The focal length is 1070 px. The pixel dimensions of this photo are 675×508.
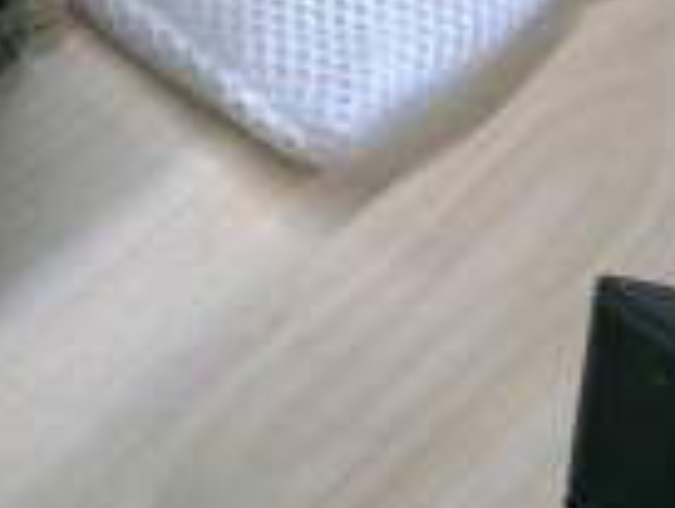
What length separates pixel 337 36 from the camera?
20.4 cm

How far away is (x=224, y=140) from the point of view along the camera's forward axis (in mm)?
206

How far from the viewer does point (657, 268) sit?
0.220 metres

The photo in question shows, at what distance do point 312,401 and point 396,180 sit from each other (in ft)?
0.169

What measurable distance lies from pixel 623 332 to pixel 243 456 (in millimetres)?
92

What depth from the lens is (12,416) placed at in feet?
0.543

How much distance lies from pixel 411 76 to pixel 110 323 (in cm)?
7.5

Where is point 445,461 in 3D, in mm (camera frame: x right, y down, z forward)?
(17, 35, 185)

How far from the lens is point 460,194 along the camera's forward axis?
215mm

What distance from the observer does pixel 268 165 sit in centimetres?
20.6

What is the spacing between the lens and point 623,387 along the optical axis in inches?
3.77

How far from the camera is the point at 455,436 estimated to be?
0.188 metres

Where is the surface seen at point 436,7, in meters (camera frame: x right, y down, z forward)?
(0.018, -0.048, 0.215)

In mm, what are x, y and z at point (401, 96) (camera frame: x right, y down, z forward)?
(11, -29, 207)

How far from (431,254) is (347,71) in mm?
37

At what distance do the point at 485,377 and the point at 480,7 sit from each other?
0.244ft

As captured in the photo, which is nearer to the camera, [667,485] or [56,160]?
[667,485]

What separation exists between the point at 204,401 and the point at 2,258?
4.3 centimetres

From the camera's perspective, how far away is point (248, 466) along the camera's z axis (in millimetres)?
174

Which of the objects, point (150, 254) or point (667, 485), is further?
point (150, 254)
